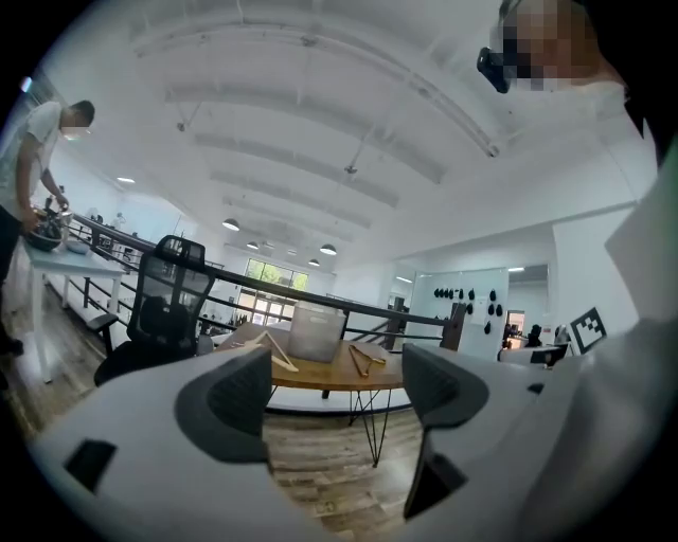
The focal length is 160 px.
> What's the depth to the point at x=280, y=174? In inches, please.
It's 148.7 inches away.
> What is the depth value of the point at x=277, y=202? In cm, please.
The depth is 508.0 centimetres.
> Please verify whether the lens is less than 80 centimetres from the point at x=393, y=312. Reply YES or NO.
NO.
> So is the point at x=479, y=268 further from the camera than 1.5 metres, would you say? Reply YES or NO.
YES.
